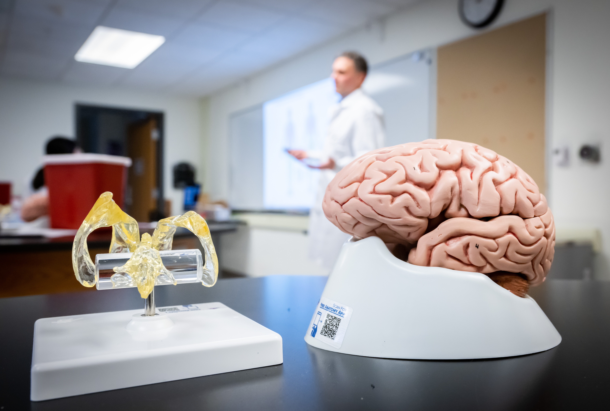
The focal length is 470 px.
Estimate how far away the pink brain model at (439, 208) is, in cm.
59.8
